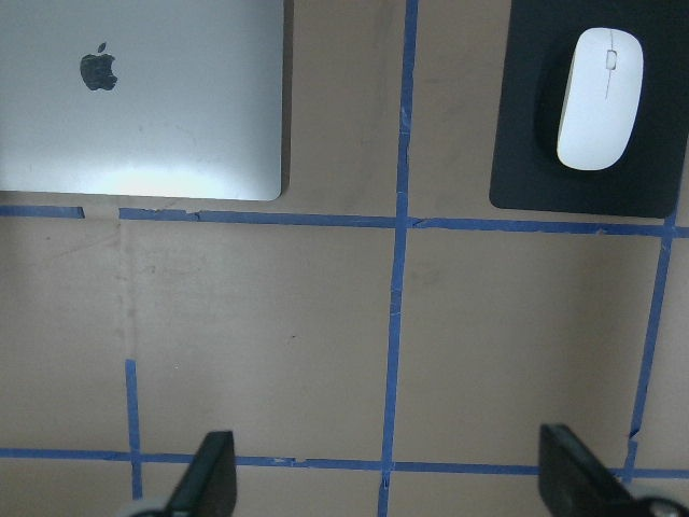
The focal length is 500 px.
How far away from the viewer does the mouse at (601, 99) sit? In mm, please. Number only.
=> 398
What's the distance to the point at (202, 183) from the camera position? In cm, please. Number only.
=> 42.9
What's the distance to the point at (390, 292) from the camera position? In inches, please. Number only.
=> 17.8
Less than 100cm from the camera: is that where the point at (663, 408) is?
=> yes
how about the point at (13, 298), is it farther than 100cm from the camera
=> no
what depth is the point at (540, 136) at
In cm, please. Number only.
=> 42.6
